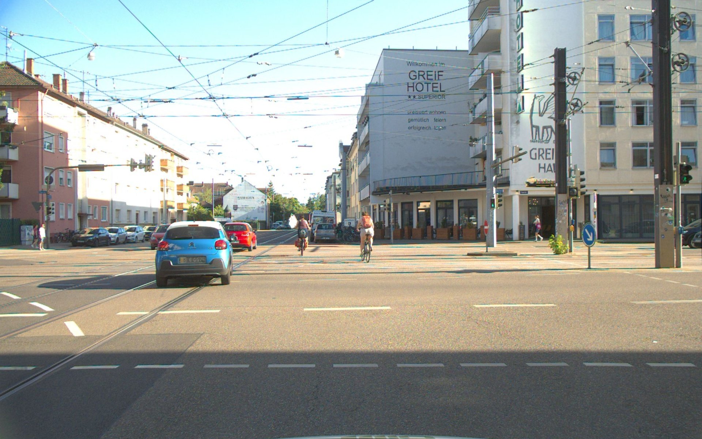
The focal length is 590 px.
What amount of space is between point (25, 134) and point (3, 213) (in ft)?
20.5

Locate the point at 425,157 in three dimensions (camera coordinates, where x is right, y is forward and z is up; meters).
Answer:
(6.14, 52.44, 4.98)

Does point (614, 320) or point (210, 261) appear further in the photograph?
point (210, 261)

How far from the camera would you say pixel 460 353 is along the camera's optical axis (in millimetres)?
6716

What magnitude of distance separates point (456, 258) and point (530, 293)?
9977 millimetres

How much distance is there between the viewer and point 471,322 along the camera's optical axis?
8550mm

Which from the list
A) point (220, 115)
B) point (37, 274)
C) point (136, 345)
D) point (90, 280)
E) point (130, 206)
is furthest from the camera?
point (130, 206)

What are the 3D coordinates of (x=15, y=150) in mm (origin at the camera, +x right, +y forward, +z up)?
(-26738, 46199, 4841)

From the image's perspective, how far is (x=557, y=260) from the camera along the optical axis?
66.6 feet

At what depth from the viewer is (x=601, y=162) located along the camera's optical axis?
1607 inches

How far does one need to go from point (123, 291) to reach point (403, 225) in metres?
40.2

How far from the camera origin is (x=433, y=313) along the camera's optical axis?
9.49 metres

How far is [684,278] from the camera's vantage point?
45.7ft

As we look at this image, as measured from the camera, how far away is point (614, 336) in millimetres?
7705

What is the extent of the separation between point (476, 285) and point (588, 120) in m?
31.6

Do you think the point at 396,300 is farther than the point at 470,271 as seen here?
No

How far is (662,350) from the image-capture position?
272 inches

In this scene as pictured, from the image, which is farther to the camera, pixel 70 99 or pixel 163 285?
pixel 70 99

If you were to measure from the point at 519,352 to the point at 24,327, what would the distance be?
6.67 m

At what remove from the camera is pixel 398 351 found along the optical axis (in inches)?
267

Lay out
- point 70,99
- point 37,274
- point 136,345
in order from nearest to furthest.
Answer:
point 136,345
point 37,274
point 70,99

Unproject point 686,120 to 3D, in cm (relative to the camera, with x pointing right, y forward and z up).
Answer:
(2300, 4118, 635)

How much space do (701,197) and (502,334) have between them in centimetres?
4068
